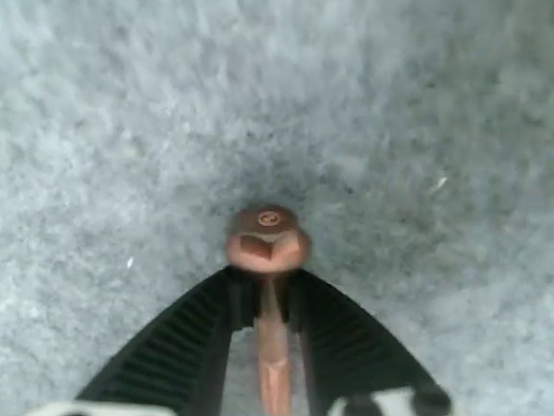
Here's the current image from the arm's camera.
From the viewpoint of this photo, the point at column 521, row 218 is 11 cm away.
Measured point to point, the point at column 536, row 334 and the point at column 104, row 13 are 14 cm apart.
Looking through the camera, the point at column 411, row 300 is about 12 cm away.
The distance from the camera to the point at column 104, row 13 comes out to 9 cm.
